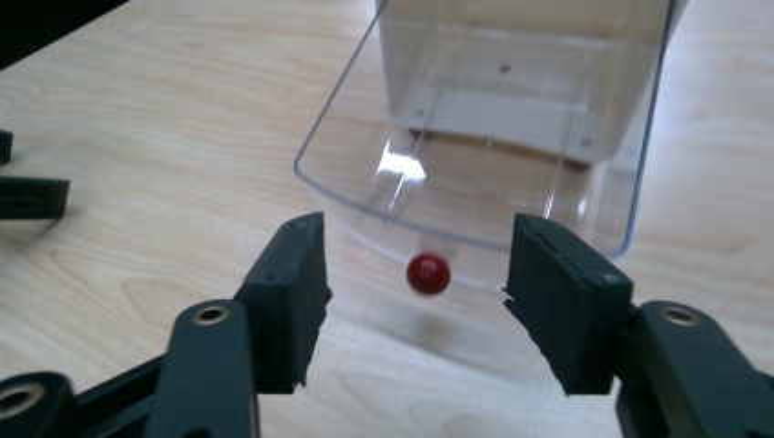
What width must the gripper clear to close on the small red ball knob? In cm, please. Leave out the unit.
1.6
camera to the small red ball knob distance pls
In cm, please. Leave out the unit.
14.4
